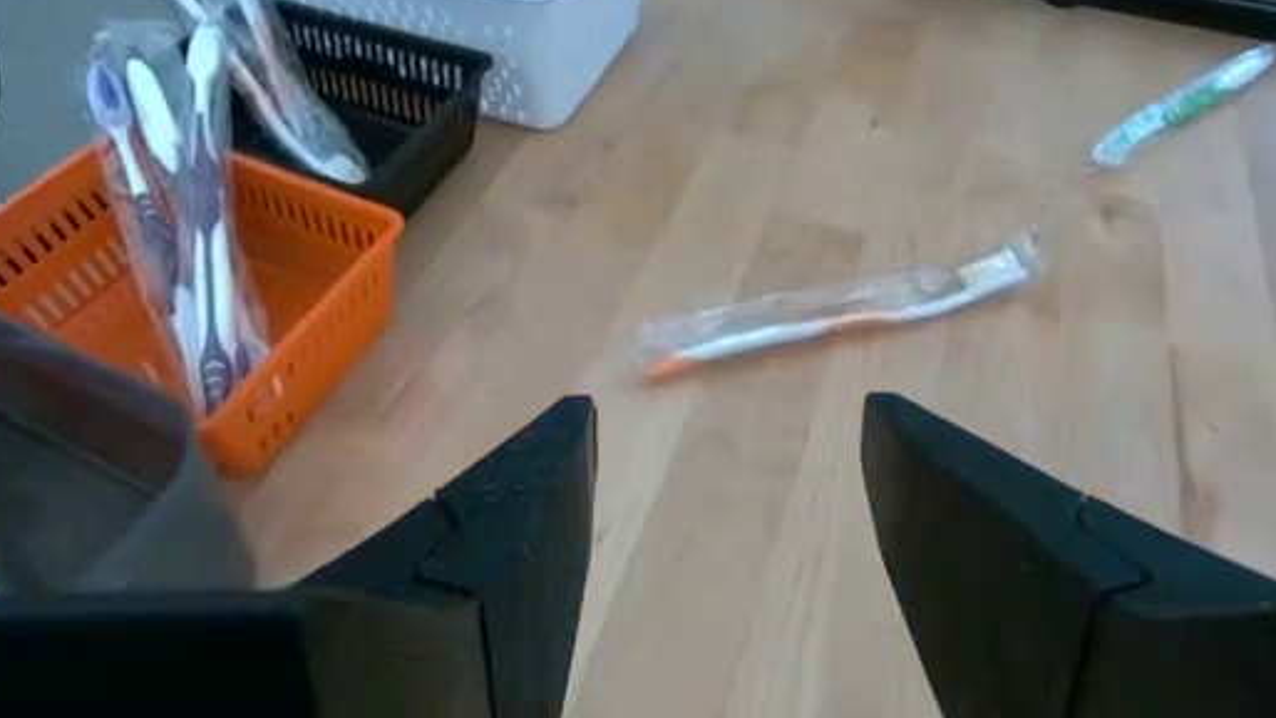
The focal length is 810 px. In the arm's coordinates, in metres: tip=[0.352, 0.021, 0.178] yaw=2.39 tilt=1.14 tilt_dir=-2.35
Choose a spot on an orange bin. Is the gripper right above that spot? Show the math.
Orange bin: pixel (38, 262)
Spot straight below the gripper: below the image
Gap right in the image ≈ -0.257 m
Gap up in the image ≈ 0.176 m
Image right, in the arm's axes = (cos(yaw), sin(yaw)) = (cos(2.39), sin(2.39)) = (-0.731, 0.683)
Image up, in the arm's axes = (-sin(yaw), cos(yaw)) = (-0.683, -0.731)
Move = gap right × image right + gap up × image up = -0.257 × (-0.731, 0.683) + 0.176 × (-0.683, -0.731) = (0.068, -0.304) m
Goal = tip + move = (0.352, 0.021) + (0.068, -0.304) = (0.420, -0.283) m
Length of the move = √(0.068² + (-0.304)²) = 0.312 m
Lined up (within 0.02 m)? 0.312 ≥ 0.02, so no
